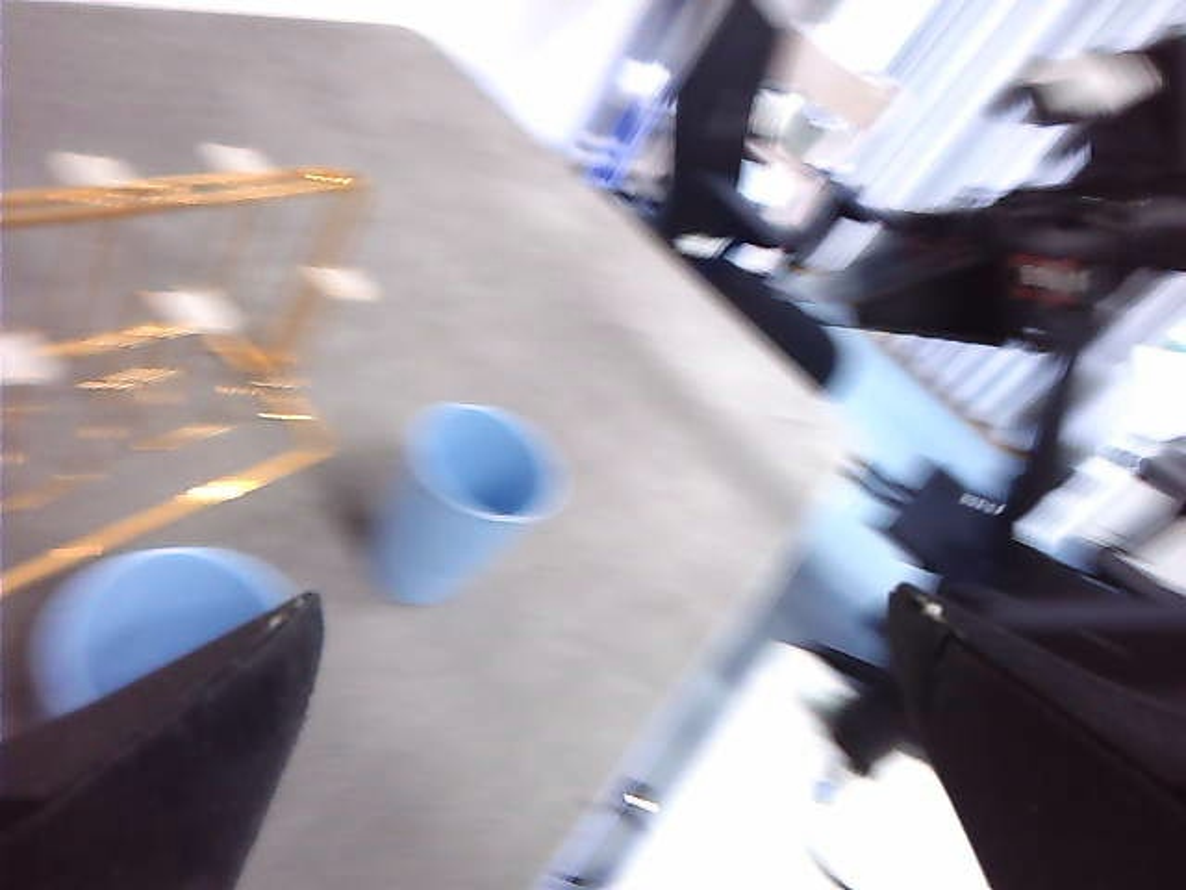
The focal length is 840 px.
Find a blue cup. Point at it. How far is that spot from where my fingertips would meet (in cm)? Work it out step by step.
Where the fingertips would meet: at (606, 616), depth ~ 13.3 cm
Blue cup: at (479, 477), depth ~ 49.8 cm
Ahead = object depth - fingertip depth = 49.8 - 13.3 = 36.5 cm
Right of the fingertips ~ -7.6 cm
Down from the fingertips ~ -0.8 cm
Total distance = sqrt(ahead**2 + right**2 + down**2) = sqrt(36.5**2 + (-7.6)**2 + (-0.8)**2) = 37.3 cm
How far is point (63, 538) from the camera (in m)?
0.42
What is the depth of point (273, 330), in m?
0.58
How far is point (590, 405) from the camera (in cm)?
72.9
